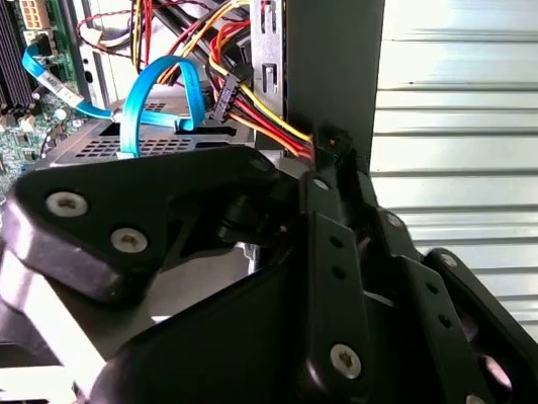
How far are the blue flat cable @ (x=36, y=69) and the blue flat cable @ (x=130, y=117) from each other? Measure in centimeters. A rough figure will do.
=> Approx. 13 centimetres
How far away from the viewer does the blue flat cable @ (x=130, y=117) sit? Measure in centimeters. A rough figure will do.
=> Approx. 16 centimetres
